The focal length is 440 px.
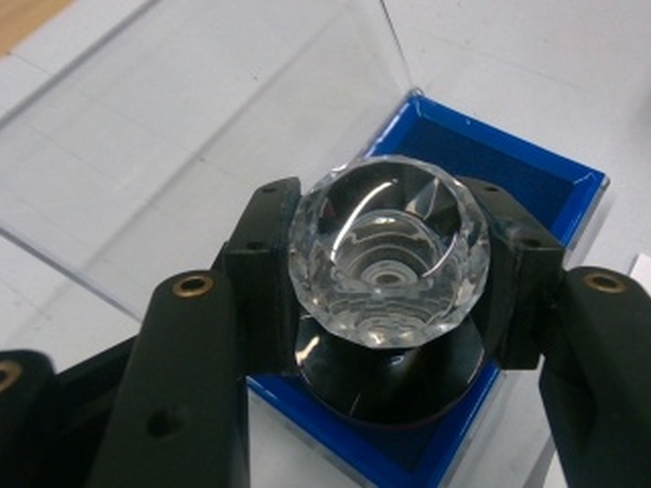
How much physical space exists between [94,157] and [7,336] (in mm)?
87

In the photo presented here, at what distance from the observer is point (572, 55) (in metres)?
0.203

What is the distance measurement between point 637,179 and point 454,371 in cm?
13.4

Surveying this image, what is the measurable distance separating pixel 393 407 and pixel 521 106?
0.518ft

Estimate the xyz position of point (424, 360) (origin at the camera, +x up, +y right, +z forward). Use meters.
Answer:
(-0.026, 0.022, 0.097)

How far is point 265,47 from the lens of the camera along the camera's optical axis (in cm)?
23.5

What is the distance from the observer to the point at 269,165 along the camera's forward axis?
200 mm

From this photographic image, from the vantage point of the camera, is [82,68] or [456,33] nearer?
[456,33]

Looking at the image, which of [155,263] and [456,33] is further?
[456,33]

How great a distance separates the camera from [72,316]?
180 millimetres

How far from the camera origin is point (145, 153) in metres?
0.213

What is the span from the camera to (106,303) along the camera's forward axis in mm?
180

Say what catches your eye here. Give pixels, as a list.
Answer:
- stamp (387, 267)

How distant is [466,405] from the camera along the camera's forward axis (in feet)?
0.422

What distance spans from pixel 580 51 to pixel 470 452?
0.189 metres

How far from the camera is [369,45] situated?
0.225m

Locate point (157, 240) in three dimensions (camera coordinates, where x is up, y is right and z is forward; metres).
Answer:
(0.001, -0.070, 0.190)

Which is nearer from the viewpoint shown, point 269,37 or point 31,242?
point 31,242
